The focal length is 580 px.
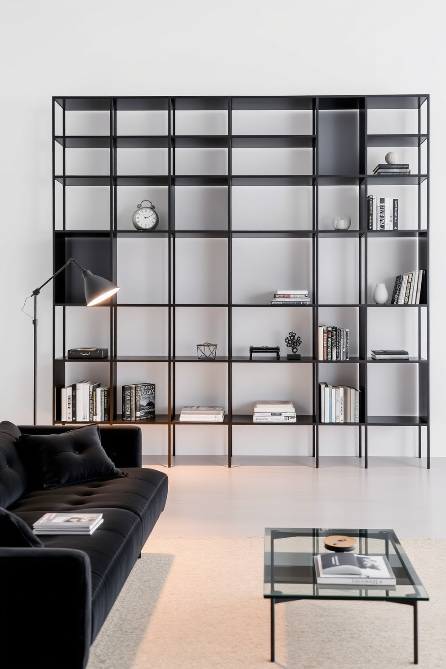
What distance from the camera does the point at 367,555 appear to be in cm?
206

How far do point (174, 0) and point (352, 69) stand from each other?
1.54 metres

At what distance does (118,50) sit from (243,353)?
2.68 m

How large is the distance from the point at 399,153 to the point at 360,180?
1.49 ft

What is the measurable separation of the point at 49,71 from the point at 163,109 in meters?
1.02

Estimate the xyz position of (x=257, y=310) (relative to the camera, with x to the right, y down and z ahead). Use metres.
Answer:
(0.28, -0.20, 4.83)

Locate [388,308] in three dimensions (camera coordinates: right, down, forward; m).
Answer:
(1.35, -0.21, 4.78)

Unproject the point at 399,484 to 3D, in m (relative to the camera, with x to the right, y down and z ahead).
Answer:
(1.22, 1.04, 4.03)

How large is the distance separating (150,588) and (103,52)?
13.6 ft

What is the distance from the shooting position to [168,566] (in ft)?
8.89

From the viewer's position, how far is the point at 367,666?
193 cm

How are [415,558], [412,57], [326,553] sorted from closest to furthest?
[326,553] < [415,558] < [412,57]

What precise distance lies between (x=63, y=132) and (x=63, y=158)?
8.2 inches

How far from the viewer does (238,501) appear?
12.1 feet

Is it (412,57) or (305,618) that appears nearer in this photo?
(305,618)

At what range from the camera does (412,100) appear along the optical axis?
4.53m

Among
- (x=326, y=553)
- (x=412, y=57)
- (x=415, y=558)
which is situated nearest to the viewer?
(x=326, y=553)

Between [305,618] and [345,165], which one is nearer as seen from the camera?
[305,618]

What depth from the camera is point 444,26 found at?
185 inches

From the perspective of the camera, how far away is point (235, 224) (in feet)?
15.8

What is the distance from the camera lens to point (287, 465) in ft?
15.0

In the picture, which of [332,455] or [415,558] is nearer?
[415,558]

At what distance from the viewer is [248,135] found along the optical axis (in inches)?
183
